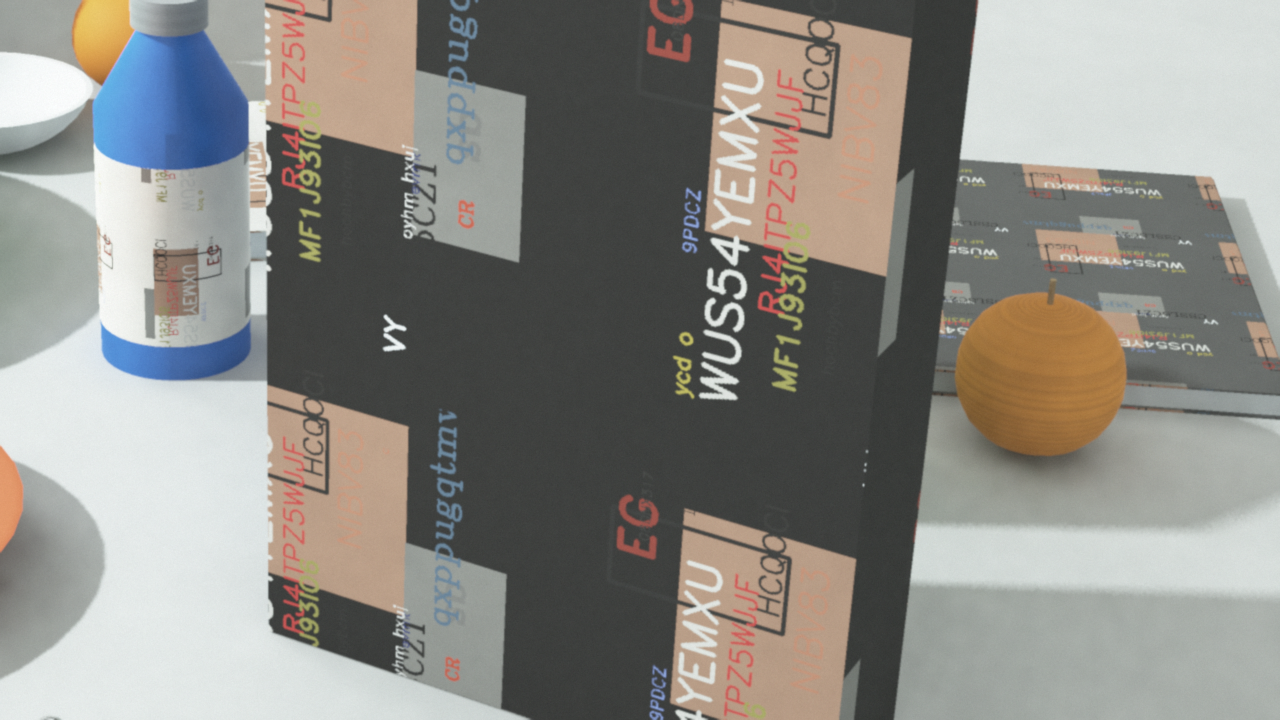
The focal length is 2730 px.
The spot at pixel x=86, y=165 has a depth from the camera of 1.28 meters.
The z-distance from the camera to the bottle at x=173, y=200 is 1.06 meters.
From the viewpoint of this photo, the spot at pixel x=86, y=178 is 1.27 meters away.
A straight line from the bottle at x=173, y=200 to the spot at pixel x=78, y=242 would be 0.16 meters long.
